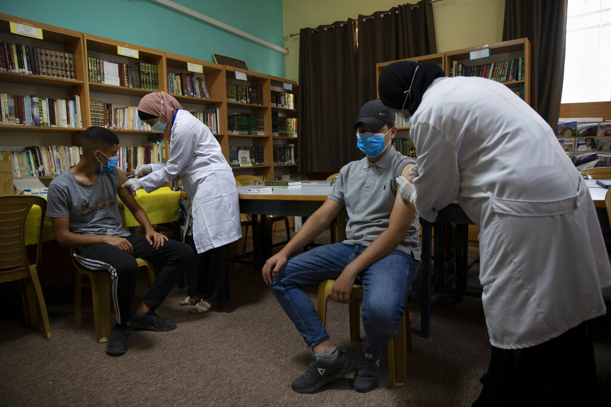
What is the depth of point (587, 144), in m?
3.686
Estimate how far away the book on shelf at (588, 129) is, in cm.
368.0
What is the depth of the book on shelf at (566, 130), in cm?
382.2
